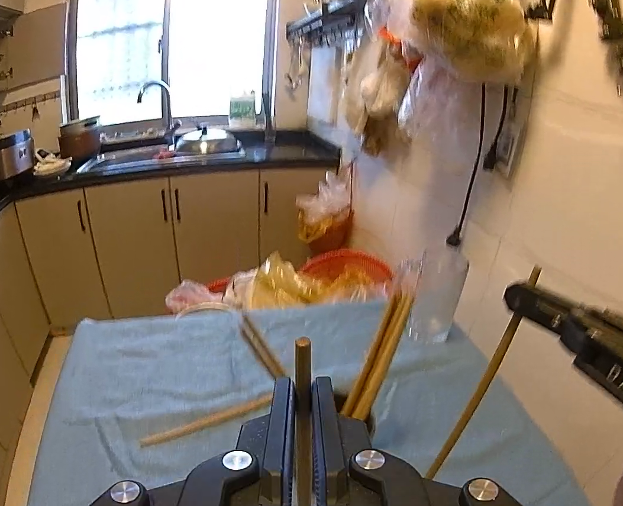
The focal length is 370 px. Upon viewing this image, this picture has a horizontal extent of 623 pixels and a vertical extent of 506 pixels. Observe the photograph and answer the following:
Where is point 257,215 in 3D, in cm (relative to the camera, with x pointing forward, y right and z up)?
(152.8, -22.7, 16.2)

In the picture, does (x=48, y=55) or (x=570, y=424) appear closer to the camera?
(x=570, y=424)

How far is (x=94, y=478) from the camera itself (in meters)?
0.309

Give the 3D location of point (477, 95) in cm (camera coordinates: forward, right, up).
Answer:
(65.4, 34.3, 33.6)

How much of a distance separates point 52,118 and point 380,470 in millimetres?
2131

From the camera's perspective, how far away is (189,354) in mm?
526

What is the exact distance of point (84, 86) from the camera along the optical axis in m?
1.594

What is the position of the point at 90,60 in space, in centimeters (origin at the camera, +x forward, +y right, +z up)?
(154.9, -120.6, 111.7)

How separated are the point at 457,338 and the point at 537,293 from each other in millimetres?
485

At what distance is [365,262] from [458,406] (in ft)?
2.049

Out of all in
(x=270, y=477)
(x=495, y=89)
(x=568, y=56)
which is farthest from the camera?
(x=495, y=89)

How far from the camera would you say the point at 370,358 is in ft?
1.146

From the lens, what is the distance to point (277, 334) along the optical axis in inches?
23.31

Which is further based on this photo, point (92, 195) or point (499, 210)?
point (92, 195)

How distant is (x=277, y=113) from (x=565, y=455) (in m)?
1.890

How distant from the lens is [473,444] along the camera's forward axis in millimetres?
408

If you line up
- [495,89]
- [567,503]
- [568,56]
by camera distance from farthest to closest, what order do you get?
1. [495,89]
2. [568,56]
3. [567,503]

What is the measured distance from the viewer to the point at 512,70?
503 millimetres

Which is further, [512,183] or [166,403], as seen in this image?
[512,183]

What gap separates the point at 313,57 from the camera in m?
1.608

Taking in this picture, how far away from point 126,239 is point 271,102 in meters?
1.024

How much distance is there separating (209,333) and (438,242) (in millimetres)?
608

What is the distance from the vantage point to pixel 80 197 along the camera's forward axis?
1.257 meters
